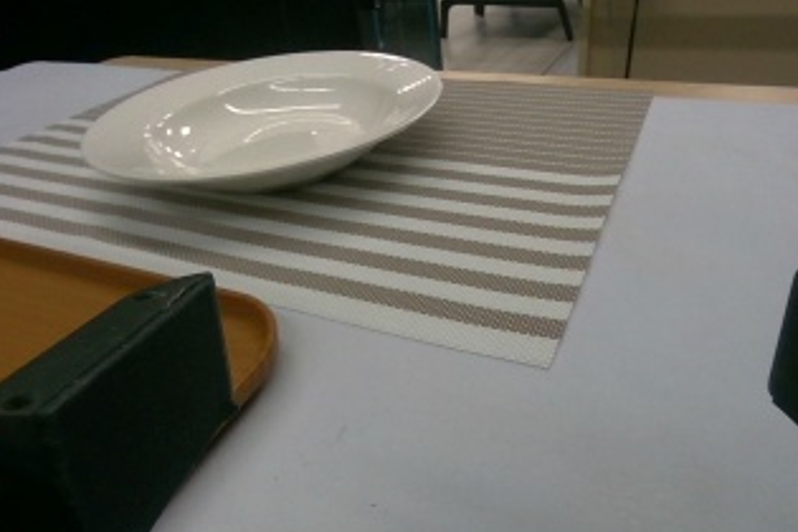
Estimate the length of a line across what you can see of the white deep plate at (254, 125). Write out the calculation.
True size ≈ 19.8 cm
Edge pixels: (82, 150), (435, 99)
Apparent size = √((435 − 82)² + (150 − 99)²) = 357 px
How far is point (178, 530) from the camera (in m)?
0.157
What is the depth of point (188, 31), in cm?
111.8
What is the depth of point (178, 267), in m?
0.266
